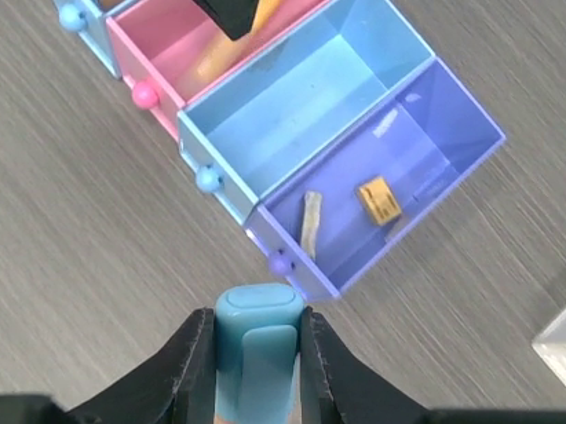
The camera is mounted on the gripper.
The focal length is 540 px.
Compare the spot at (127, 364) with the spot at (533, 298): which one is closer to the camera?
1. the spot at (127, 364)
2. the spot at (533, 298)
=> 1
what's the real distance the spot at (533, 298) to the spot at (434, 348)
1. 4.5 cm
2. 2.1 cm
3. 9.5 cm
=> 3
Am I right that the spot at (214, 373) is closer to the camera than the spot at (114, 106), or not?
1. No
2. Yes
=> 2
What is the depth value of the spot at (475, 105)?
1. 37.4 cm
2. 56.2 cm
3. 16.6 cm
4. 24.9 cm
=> 1
